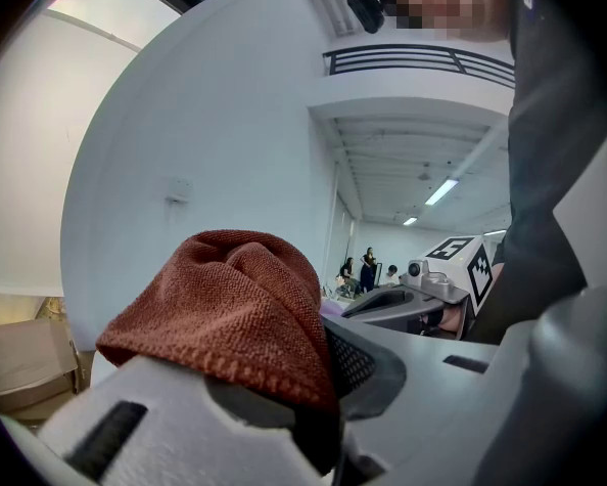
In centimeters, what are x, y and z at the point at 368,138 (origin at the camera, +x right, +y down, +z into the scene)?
(78.8, -125.1, 156.6)

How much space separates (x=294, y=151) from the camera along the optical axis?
1087 millimetres

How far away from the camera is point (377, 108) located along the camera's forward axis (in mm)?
926

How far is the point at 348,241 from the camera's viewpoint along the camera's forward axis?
152.42 inches

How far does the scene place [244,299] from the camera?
76mm

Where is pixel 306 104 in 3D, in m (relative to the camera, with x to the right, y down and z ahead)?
(0.031, -1.211, 1.077)

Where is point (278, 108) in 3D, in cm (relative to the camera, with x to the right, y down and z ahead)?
(-16.2, -89.6, 82.5)

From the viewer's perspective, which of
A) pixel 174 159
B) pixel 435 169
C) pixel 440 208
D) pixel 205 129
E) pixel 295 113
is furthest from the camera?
pixel 440 208

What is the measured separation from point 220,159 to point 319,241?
1.372m

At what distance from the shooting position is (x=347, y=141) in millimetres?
1727

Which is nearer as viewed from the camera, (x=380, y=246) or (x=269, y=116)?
(x=269, y=116)

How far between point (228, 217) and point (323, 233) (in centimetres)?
133.0

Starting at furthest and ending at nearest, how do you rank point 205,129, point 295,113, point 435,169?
point 435,169
point 295,113
point 205,129

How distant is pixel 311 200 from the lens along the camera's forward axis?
4.787ft

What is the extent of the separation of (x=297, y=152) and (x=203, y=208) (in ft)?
2.924

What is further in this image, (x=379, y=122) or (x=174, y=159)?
(x=379, y=122)

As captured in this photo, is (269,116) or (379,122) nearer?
(269,116)

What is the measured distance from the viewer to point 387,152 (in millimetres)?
1710

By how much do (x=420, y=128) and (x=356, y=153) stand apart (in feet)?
3.049

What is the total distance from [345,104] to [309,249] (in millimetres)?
1338

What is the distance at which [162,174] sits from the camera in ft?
1.253

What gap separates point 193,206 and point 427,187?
315.2 cm

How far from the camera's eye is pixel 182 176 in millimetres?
449
